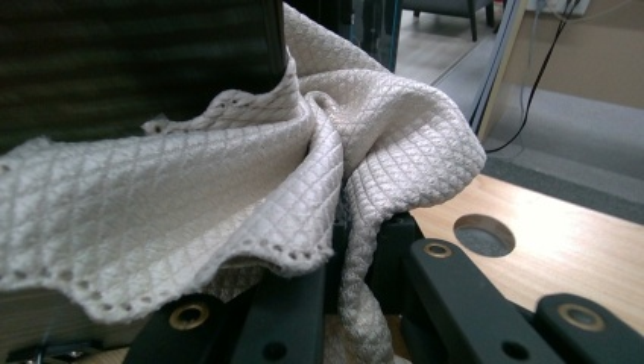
Q1. I need to know: is the spot at pixel 614,222 over 5 in from the camera? Return a boolean.
A1. true

Q2. is the spot at pixel 565,132 closer than 100 in to the camera
Return a boolean.
A2. true

Q3. Camera distance of the spot at pixel 509,293 in inches?
A3. roughly 9.5 in

Q4. Are the camera and the spot at pixel 506,178 separated by more than 100 in? Return a boolean.
A4. false

Q5. What depth would a depth sensor at the camera report for the spot at pixel 309,310 in inches?
A5. roughly 2.2 in

Q6. Out of the spot at pixel 576,247 and the spot at pixel 339,247, which one is the farther away?
A6. the spot at pixel 576,247

Q7. Using depth, how far is the spot at pixel 565,132 from the spot at pixel 309,310 in inches?
A7. roughly 77.2 in

